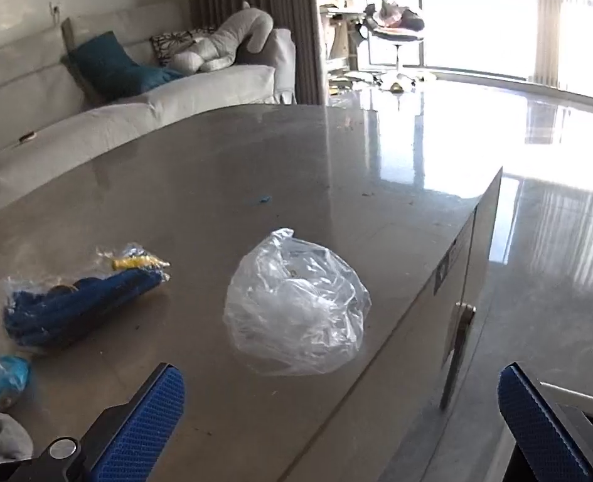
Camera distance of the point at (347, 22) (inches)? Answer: About 125.9 in.
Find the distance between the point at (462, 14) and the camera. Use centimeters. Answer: About 302.1 cm.
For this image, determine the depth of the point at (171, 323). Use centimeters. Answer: About 25.4 cm.
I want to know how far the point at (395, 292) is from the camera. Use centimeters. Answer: About 25.4 cm.
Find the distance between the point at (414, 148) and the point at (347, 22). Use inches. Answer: About 131.0 in.
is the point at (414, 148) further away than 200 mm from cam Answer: Yep.
